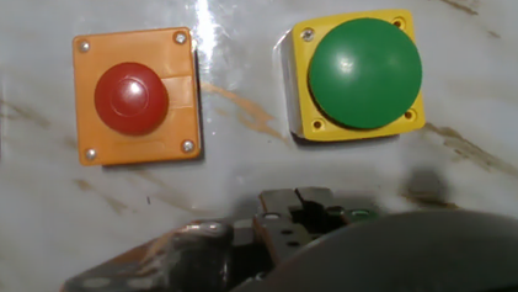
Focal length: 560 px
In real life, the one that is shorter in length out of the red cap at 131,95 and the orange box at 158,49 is the red cap.
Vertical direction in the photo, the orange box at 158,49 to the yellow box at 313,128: down.
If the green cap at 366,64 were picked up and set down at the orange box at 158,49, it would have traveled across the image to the left.
